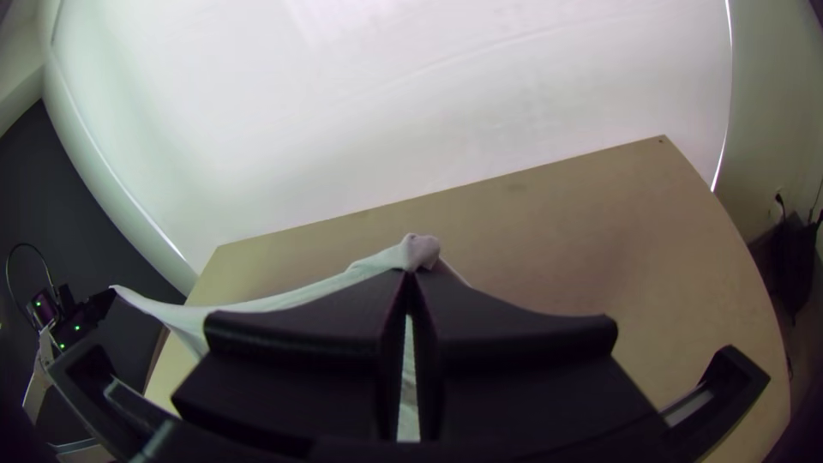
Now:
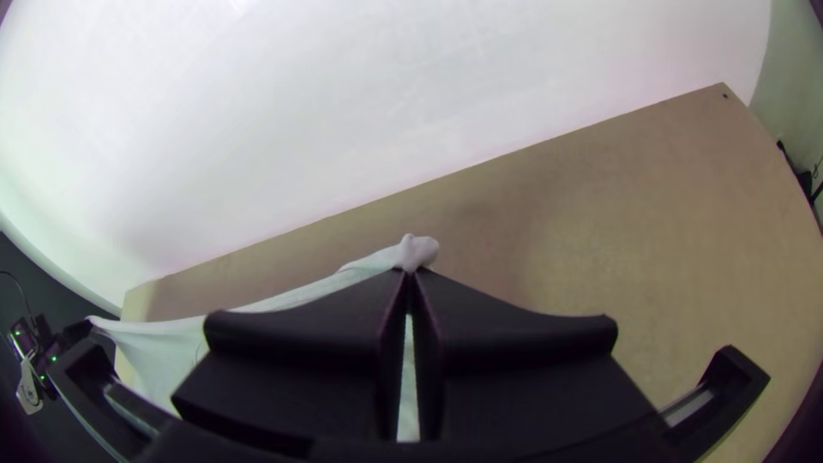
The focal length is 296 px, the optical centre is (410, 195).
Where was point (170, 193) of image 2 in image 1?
[346, 162]
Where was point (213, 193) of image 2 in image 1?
[378, 168]
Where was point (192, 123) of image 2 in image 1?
[387, 126]
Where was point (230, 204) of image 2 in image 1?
[385, 177]
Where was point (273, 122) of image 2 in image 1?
[432, 136]
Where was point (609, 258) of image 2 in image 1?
[573, 203]
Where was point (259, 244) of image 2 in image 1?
[396, 203]
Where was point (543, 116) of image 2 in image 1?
[554, 152]
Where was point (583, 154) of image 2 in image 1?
[569, 168]
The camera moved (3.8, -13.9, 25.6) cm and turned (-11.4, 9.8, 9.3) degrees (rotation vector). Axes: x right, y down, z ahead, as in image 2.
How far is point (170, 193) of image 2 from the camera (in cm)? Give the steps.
Same point in image 1: (346, 162)
Lens distortion: too large to triangulate
Depth by eye ≈ 25.1 cm
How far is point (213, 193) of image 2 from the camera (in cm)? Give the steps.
Same point in image 1: (378, 168)
Lens distortion: too large to triangulate
Depth by eye ≈ 25.9 cm
